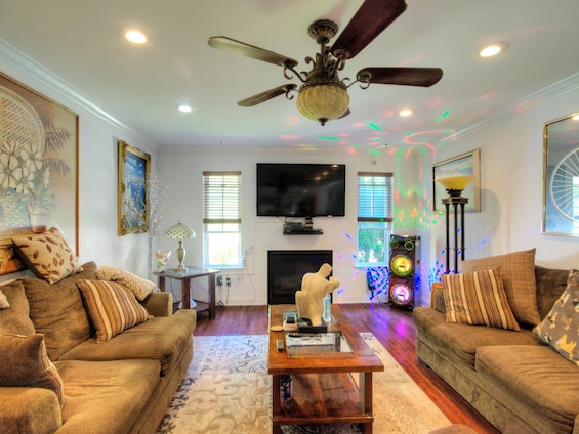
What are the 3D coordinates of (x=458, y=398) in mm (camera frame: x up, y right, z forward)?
(-1355, 1261, 2205)

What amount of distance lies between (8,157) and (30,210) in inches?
15.5

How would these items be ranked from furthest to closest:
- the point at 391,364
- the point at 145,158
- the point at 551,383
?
1. the point at 145,158
2. the point at 391,364
3. the point at 551,383

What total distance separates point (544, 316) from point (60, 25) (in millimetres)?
3746

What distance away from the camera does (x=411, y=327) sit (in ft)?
12.2

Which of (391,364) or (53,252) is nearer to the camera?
(53,252)

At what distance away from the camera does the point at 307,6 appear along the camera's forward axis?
1.51 m

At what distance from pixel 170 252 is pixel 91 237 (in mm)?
1524

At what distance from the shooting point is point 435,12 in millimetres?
1566

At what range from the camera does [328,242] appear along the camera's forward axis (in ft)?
15.5

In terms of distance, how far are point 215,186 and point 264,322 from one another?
2.18 m

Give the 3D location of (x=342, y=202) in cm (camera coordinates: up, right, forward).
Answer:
(24, 84, 467)

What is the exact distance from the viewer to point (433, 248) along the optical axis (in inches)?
168

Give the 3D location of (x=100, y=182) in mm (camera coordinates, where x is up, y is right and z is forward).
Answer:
(350, -1921, 3011)

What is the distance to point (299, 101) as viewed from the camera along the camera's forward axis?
159cm

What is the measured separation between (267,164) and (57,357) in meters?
3.40

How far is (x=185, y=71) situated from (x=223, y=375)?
2.47 meters

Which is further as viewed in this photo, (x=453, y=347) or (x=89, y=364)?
(x=453, y=347)

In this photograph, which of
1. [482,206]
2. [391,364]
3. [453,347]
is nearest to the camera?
[453,347]

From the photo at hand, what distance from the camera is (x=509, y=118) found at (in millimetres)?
2938

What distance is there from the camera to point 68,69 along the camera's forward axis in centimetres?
218

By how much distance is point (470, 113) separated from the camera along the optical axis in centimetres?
306

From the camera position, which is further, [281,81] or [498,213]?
[498,213]
